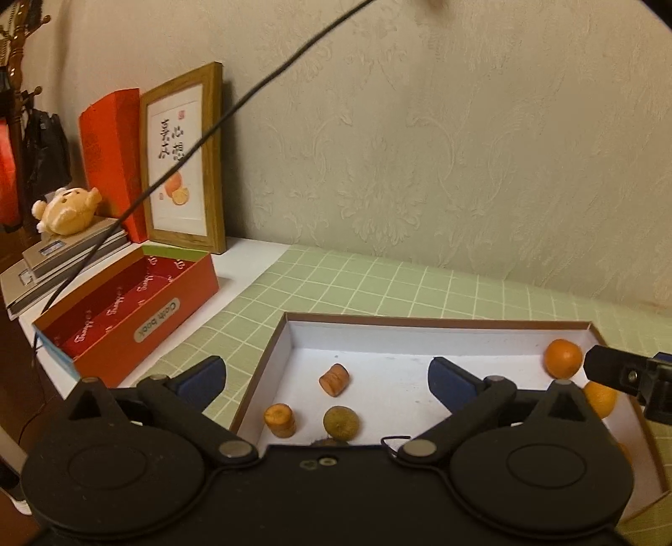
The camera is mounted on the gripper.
- Which sits in front relative to the camera, the plush toy near (69, 210) or the shallow white tray near (420, 336)?
- the shallow white tray
- If I'm looking through this camera, how far away is the green-brown round fruit near (341, 423)?
- 0.217 meters
- What depth would a depth sensor at the camera report for the white table near (252, 261)?
- 0.506 meters
- Is it the case that the point at (235, 400) lies farther from the camera than the point at (169, 523)? Answer yes or no.
- yes
- How much distance separates the camera from the point at (219, 278)?
- 0.464 meters
- Depth to the point at (137, 134), please.
- 0.544 meters
